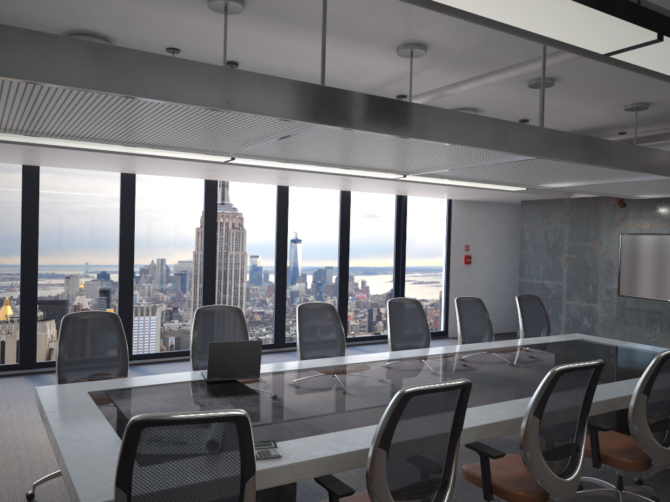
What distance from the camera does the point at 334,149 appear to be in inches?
146

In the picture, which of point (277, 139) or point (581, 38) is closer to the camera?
point (581, 38)

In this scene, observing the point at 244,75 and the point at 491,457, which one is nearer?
the point at 244,75

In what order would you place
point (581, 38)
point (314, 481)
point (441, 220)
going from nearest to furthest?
point (581, 38)
point (314, 481)
point (441, 220)

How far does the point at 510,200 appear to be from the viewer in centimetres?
1036

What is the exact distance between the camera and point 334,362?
4676 millimetres

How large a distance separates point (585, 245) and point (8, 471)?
27.3 ft

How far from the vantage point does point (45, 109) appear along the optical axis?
2.74 metres

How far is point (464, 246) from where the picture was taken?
10872 mm

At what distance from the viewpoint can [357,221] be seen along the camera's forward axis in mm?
9691

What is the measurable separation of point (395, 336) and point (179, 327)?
371cm

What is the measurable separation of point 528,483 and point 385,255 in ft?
23.0

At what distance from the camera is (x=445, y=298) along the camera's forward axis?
10678mm

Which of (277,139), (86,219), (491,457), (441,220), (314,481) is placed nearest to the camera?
(491,457)

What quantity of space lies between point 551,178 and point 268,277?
4924mm

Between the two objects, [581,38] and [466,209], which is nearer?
[581,38]

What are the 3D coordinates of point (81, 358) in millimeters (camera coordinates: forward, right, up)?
(4097, -1790, -760)

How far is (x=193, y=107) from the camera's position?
8.58 feet

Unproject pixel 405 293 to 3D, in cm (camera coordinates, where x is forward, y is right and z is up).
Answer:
(1020, 125, -75)

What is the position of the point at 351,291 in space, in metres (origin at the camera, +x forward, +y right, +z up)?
(9.67, 0.28, -0.68)

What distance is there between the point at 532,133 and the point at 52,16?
11.7 feet

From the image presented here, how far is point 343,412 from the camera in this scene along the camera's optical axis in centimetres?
333

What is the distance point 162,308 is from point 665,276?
699 centimetres
